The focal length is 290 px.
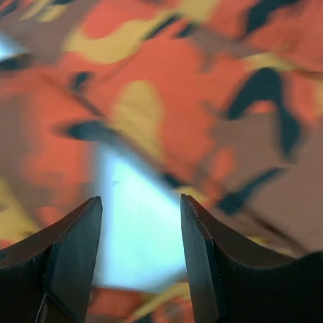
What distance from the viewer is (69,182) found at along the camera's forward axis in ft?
0.939

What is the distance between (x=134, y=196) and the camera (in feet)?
0.881

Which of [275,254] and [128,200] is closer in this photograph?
[275,254]

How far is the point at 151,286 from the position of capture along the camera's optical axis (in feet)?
0.825

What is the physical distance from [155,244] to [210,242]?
0.179 meters

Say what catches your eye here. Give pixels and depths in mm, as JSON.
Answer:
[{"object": "trousers", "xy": [207, 77], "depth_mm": 254}]

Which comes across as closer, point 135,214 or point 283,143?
point 283,143

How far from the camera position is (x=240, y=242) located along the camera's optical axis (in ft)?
0.286

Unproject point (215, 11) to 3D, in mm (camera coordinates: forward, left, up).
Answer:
(258, -48, 134)

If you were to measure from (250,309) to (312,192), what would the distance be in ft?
0.610

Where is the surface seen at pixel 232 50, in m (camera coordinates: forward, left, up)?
(0.252, -0.061, 0.097)

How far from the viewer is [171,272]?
0.815 ft

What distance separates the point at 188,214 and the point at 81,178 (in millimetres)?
187

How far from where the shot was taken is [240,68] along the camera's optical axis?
0.248 m

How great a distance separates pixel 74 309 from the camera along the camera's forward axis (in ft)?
0.314

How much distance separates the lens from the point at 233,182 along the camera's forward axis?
0.750ft

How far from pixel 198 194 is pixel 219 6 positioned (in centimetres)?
16.8

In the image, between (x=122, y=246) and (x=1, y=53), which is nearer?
(x=122, y=246)
